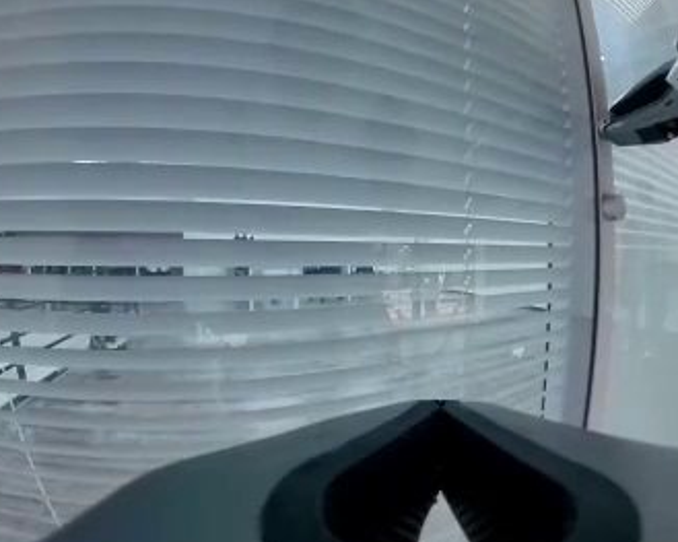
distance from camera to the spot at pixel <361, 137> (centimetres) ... 23
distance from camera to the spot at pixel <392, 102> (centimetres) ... 23
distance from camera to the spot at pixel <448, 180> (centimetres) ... 25
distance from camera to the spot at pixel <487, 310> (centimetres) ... 26
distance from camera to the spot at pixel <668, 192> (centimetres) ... 32
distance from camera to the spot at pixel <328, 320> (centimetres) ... 23
